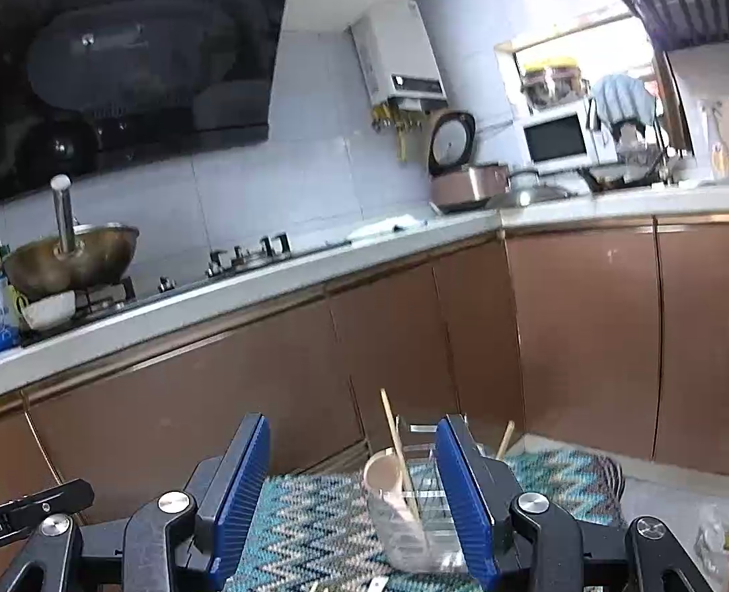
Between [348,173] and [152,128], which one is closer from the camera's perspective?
[152,128]

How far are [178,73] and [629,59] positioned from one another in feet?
4.945

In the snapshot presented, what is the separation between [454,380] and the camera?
1.002 m

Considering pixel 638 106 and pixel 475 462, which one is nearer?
pixel 475 462

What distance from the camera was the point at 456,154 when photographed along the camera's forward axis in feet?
5.423

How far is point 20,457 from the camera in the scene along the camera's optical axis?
1.405 feet

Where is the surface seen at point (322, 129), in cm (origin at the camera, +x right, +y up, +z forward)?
(-14.9, 60.9, 142.6)

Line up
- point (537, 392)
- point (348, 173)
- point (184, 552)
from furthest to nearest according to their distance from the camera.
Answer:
1. point (348, 173)
2. point (537, 392)
3. point (184, 552)

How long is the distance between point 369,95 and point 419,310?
104.1cm

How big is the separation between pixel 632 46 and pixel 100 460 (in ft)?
6.351

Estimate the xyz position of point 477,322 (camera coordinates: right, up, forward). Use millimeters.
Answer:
(296, -67, 1055)

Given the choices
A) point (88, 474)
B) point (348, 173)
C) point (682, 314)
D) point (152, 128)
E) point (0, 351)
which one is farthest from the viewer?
point (348, 173)

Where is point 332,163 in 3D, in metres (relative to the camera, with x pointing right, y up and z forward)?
(-0.113, 0.480, 1.449)

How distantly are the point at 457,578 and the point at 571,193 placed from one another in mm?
1021

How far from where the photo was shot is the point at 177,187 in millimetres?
1123

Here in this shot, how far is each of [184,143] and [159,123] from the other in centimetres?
11.4

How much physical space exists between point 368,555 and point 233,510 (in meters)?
0.448

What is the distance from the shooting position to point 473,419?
1.057 meters

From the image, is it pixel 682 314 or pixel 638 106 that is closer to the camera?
pixel 682 314

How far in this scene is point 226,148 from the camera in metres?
1.178

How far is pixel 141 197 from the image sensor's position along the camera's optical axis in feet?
3.476

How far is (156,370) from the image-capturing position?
0.581 metres

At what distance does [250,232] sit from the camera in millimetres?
1267
